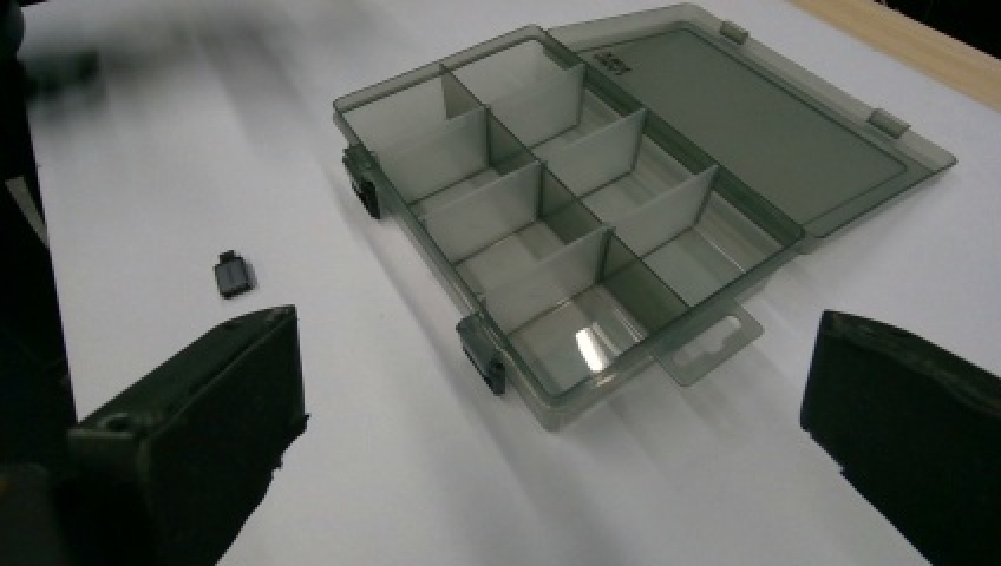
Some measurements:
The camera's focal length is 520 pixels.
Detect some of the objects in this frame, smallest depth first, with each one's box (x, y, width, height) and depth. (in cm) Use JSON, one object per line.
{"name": "small black USB adapter", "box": [215, 250, 38, 50], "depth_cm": 25.0}
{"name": "clear plastic compartment box", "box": [333, 5, 623, 424], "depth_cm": 27.3}

